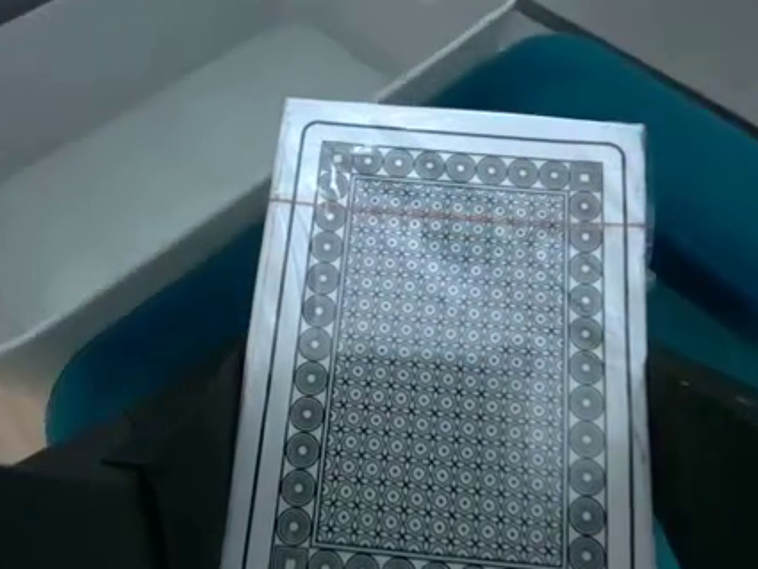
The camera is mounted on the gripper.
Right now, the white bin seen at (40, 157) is 0.209 m from the gripper tips.
